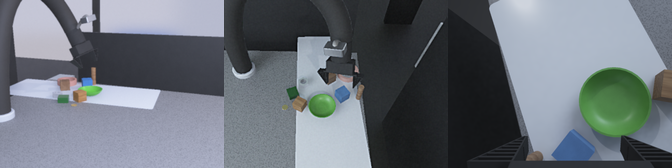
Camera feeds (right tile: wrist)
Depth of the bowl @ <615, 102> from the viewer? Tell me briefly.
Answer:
Estimated at 28 cm.
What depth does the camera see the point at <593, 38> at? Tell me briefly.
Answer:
Estimated at 31 cm.
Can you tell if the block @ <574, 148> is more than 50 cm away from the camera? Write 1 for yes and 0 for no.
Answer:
0
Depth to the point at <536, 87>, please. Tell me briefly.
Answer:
32 cm, roughly.
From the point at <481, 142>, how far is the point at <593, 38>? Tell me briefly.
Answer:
65 cm
